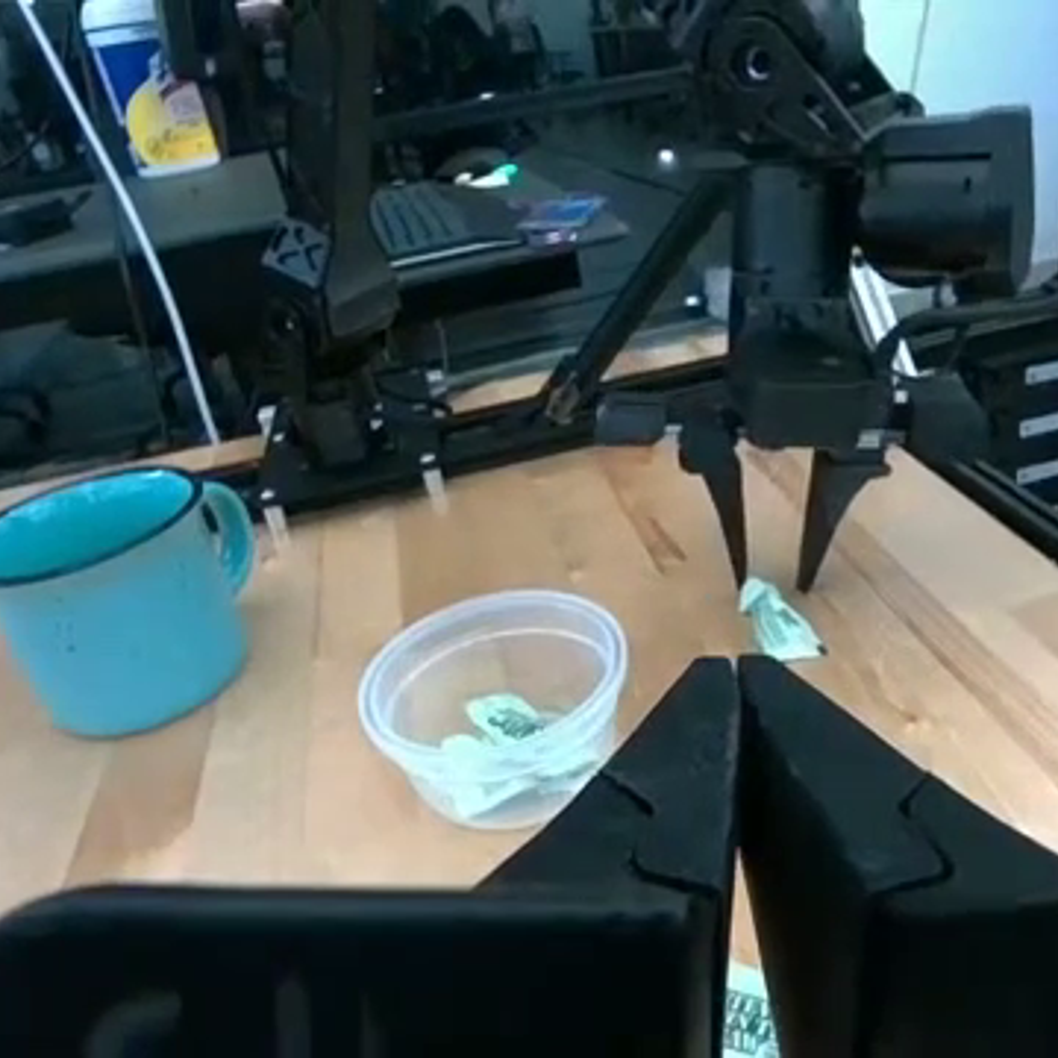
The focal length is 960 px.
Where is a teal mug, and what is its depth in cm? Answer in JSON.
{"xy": [107, 568], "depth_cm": 41.3}
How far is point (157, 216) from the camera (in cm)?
93.8
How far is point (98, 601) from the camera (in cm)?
41.6
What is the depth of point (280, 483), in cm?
64.3
